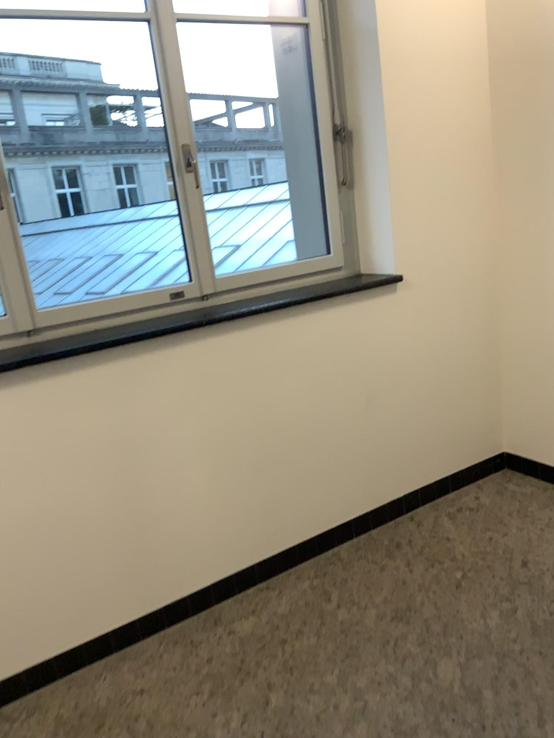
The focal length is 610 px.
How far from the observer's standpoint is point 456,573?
2.35m

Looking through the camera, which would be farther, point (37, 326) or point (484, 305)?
point (484, 305)

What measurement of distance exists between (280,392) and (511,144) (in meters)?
1.50

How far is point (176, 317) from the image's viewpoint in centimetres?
220

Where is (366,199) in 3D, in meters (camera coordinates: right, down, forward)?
(0.38, -0.68, 2.58)

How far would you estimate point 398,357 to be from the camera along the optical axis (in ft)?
8.81

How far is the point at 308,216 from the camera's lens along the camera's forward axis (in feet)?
8.84

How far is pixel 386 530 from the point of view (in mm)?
2701

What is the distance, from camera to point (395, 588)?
2.31m

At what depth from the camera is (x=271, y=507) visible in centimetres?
245

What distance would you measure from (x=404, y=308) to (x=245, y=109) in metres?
2.47

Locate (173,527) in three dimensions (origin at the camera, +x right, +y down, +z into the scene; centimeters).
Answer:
(-37, 60, 223)

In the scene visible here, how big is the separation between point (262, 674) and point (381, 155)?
6.47 ft

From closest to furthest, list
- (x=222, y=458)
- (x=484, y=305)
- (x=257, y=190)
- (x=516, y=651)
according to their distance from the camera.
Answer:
(x=516, y=651) < (x=222, y=458) < (x=484, y=305) < (x=257, y=190)

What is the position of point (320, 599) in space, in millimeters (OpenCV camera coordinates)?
(167, 893, 2295)

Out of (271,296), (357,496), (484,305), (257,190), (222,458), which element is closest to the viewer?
(222,458)

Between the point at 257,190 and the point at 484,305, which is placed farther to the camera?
the point at 257,190

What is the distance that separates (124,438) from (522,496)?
6.12ft

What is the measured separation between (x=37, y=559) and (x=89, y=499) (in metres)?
0.24

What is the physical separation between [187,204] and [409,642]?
67.5 inches

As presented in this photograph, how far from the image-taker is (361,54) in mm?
2422

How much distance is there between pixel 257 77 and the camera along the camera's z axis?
172 inches

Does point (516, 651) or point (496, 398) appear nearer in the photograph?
point (516, 651)
